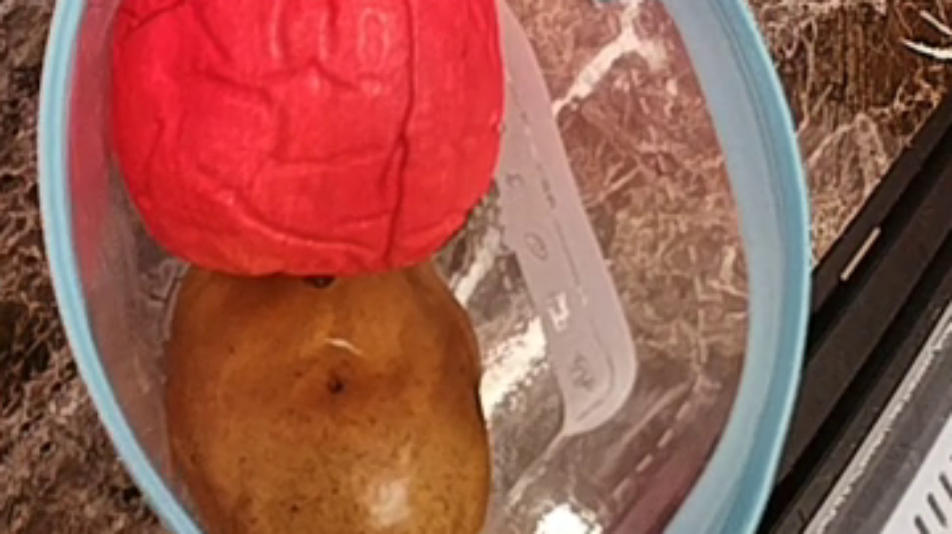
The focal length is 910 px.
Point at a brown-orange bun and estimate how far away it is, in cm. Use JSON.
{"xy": [331, 434], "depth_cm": 13.4}
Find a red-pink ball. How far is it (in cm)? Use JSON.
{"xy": [297, 62], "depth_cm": 11.0}
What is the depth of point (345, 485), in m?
0.133
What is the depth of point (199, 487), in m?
0.138
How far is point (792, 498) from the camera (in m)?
0.291
